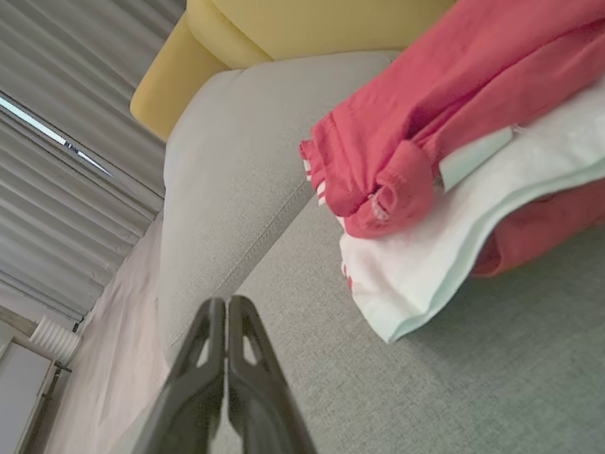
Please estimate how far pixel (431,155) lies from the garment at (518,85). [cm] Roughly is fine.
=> 4 centimetres.
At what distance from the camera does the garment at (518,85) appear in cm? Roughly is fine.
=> 17 centimetres.
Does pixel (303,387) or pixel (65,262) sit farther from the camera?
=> Pixel (65,262).
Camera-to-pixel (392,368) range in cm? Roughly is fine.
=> 21 centimetres.
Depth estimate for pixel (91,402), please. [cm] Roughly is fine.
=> 197 centimetres.
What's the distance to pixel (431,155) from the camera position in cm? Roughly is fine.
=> 18 centimetres.
